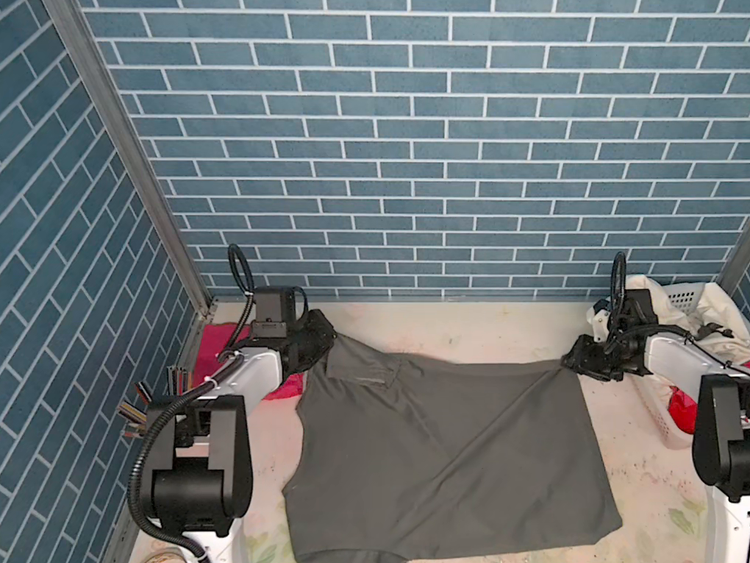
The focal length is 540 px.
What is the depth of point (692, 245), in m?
1.167
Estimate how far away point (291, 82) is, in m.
0.893
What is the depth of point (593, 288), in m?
1.253
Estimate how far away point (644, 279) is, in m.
1.089
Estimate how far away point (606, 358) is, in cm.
93.4
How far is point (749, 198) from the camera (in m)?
1.080
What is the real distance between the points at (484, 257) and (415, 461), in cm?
47.8
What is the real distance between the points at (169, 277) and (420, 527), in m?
0.740
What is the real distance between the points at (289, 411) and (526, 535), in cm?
49.7
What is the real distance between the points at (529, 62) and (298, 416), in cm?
73.8
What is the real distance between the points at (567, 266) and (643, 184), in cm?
23.9
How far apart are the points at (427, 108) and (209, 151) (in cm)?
40.7
